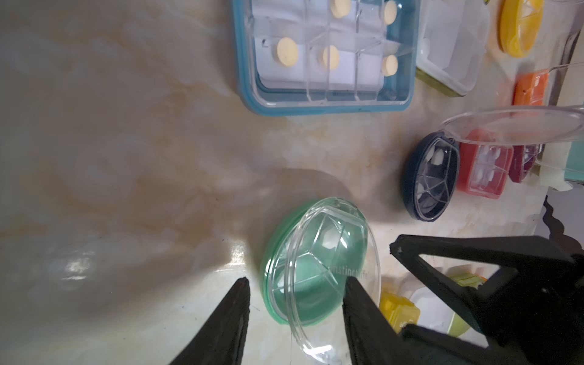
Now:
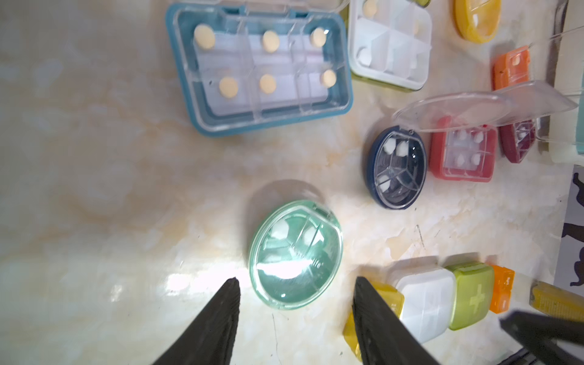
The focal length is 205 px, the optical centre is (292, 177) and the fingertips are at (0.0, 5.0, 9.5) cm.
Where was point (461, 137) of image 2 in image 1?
[485, 152]
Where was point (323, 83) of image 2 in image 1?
[384, 70]
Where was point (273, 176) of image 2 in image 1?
[314, 172]
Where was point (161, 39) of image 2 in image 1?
out of view
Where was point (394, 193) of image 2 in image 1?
[423, 203]
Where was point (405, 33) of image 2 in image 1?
[470, 29]
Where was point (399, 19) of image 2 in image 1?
[467, 10]
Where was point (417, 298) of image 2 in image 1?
[429, 312]
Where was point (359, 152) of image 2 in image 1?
[398, 155]
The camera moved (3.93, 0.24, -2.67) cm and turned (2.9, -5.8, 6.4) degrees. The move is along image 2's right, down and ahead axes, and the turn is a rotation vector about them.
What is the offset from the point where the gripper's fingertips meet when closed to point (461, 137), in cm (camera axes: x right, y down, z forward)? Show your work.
Same point in image 1: (485, 152)
Lens distortion: small
Without the rotation = (485, 152) rotated by (-2.9, 5.8, -6.4) degrees = (522, 136)
Shift in x = 522 - 461 = 61 px
Pixels from centre = 522 - 292 = 230 px
Depth = (focal length * move right - pixels from centre * move ahead) / shift = (205 * 3.93 - 230 * (-2.67)) / 61 = (805.65 - (-614.1)) / 61 = 1419.75 / 61 = 23.3 cm
Right of the camera ~ 19.3 cm
Down from the camera ~ -4.3 cm
Offset = (right, down, depth) - fingertips = (19.3, -4.3, 23.3) - (0.0, 5.0, 9.5) = (19.3, -9.3, 13.8) cm
Would the fingertips close on that exact spot? no
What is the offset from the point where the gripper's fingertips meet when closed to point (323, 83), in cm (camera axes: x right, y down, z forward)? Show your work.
Same point in image 1: (384, 70)
Lens distortion: small
Without the rotation = (384, 70) rotated by (-2.9, 5.8, -6.4) degrees = (395, 67)
Shift in x = 395 - 323 = 72 px
Pixels from centre = 395 - 292 = 103 px
Depth = (focal length * move right - pixels from centre * move ahead) / shift = (205 * 3.93 - 103 * (-2.67)) / 72 = (805.65 - (-275.01)) / 72 = 1080.66 / 72 = 15.0 cm
Right of the camera ~ 2.3 cm
Down from the camera ~ -6.5 cm
Offset = (right, down, depth) - fingertips = (2.3, -6.5, 15.0) - (0.0, 5.0, 9.5) = (2.3, -11.5, 5.5) cm
Would the fingertips close on that exact spot? no
